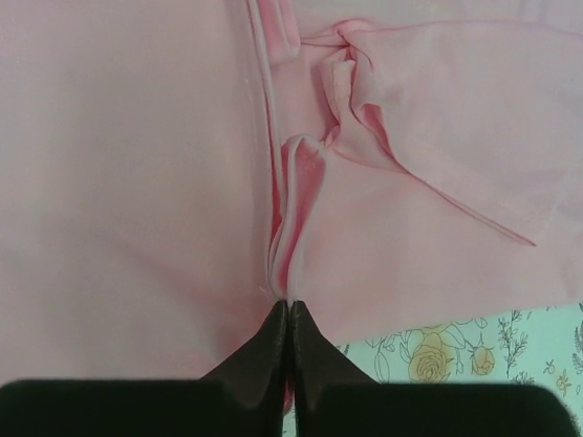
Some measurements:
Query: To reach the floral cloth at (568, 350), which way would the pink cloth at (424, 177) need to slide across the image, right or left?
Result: right
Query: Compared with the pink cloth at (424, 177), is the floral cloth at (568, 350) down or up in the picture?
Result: down
